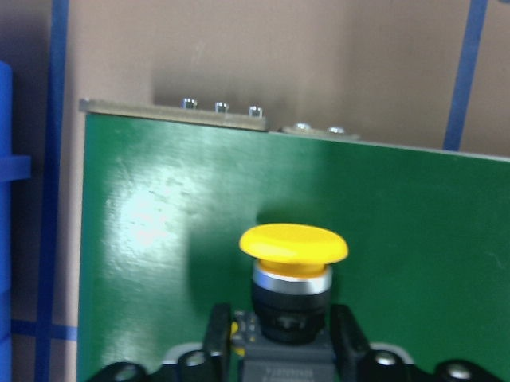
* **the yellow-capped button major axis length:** 40 millimetres
